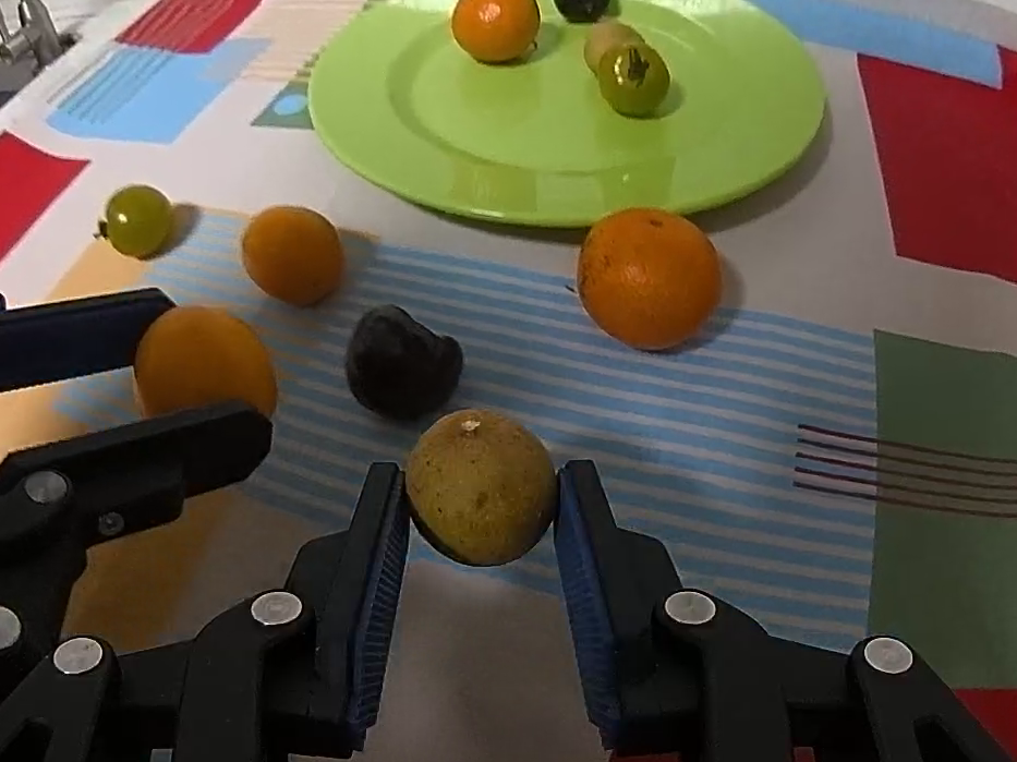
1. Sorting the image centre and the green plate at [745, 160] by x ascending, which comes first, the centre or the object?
the centre
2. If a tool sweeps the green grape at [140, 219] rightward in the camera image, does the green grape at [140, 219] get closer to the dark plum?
yes
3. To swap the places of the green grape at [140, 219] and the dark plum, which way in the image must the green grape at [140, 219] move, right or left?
right
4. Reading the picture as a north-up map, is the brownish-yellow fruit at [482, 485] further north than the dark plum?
no
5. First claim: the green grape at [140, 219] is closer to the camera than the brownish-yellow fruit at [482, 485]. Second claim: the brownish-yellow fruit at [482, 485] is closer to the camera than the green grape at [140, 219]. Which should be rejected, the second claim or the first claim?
the first claim
